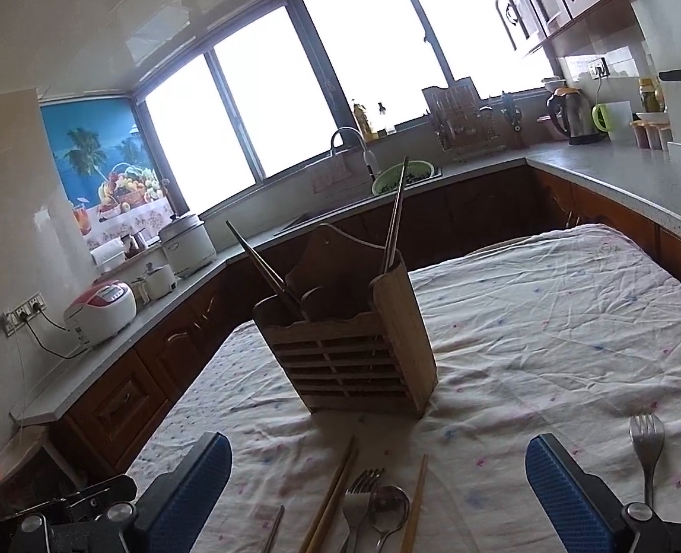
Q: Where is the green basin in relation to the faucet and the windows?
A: The green basin is on the counter beside the faucet, below the windows.
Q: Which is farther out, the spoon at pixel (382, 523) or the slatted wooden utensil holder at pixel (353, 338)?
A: The slatted wooden utensil holder
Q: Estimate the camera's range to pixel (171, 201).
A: 247.0 cm
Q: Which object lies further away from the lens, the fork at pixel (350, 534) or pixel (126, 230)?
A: Pixel (126, 230)
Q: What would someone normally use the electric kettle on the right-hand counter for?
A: It is normally used for boiling water.
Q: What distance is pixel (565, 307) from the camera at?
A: 37.1 cm
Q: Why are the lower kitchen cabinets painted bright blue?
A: They aren't blue; they're brown.
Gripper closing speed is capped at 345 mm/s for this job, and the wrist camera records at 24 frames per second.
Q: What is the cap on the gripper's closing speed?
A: The gripper's closing speed is capped at 345 mm/s.
